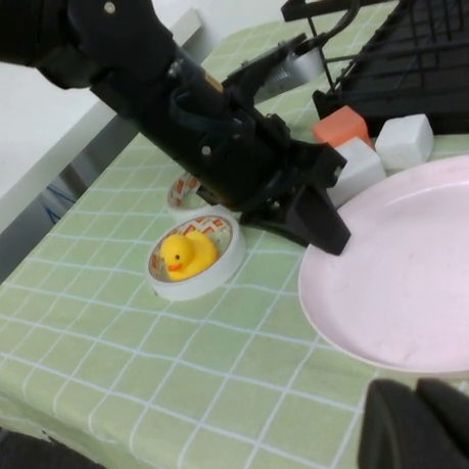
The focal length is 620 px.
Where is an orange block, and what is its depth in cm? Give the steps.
Location: (342, 126)
Endpoints: (313, 127), (367, 127)
Size in pixels = 367 - 313 = 54 px
Actual size ≈ 4.3 cm
Distance from the camera = focal length * actual size / size in pixels = 620 * 4.3 / 54 = 49.4 cm
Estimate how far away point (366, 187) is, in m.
0.491
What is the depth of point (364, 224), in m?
0.467
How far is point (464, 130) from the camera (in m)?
0.487
